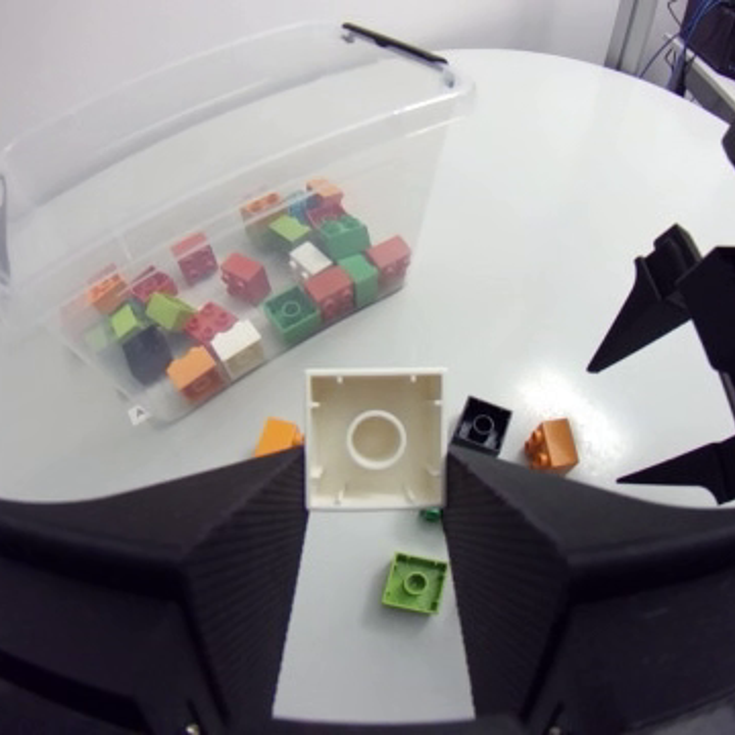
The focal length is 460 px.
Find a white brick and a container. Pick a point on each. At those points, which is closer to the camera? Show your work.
White brick: at (376, 433), depth ≈ 10.7 cm
Container: at (152, 152), depth ≈ 30.4 cm
Compare the depths: 10.7 < 30.4
Closer: white brick
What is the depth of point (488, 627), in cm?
6.2
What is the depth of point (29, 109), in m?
0.391
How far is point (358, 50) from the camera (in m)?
0.296
